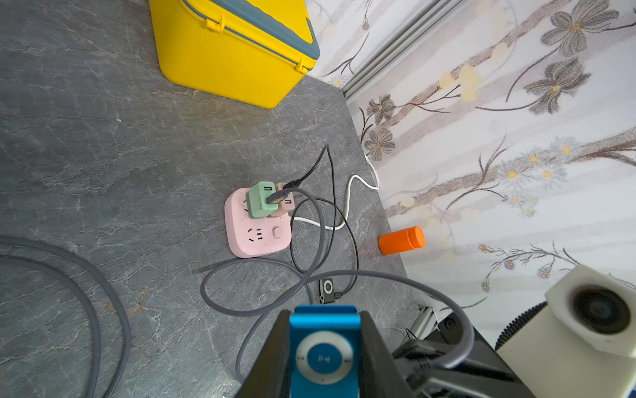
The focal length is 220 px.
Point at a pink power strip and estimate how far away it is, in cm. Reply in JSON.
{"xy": [257, 236], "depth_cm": 33.3}
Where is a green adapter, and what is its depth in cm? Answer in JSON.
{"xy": [259, 209], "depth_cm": 30.8}
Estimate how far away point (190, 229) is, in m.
0.300
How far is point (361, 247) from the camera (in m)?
0.565
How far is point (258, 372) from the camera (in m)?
0.064
